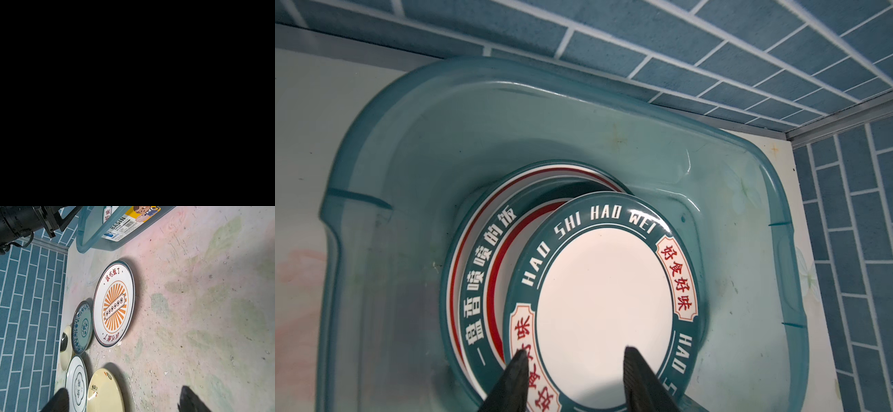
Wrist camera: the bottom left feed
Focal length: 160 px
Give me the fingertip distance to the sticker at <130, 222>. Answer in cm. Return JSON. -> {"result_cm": 27}
